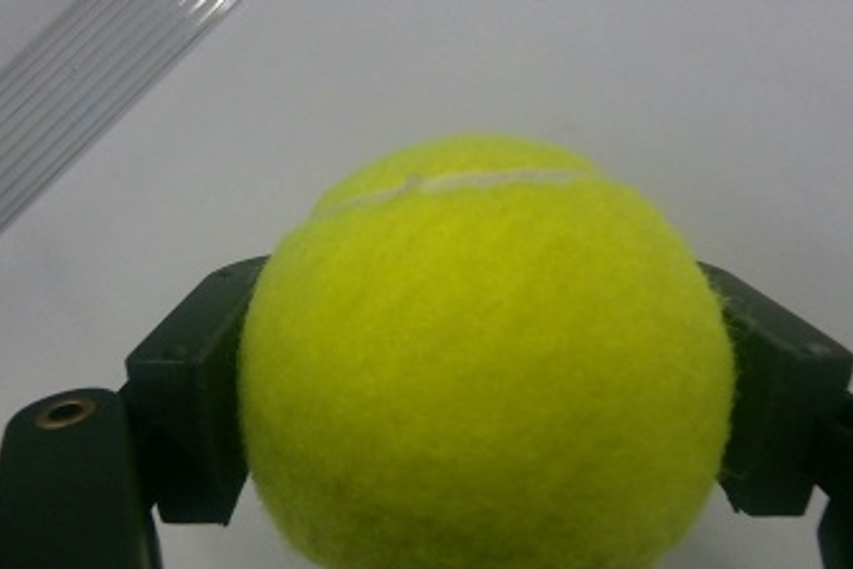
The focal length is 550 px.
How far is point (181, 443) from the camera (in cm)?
7.3
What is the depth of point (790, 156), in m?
0.16
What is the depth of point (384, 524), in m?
0.06
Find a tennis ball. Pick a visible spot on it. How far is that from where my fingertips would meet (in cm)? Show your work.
Where the fingertips would meet: pixel (466, 336), depth ≈ 11.2 cm
Tennis ball: pixel (488, 367), depth ≈ 6.1 cm
Ahead = object depth - fingertip depth = 6.1 - 11.2 = -5.1 cm
Right of the fingertips ≈ -0.2 cm
Down from the fingertips ≈ 0.0 cm
Straight-line distance = √(ahead² + right² + down²) = √((-5.1)² + (-0.2)² + 0.0²) = 5.1 cm
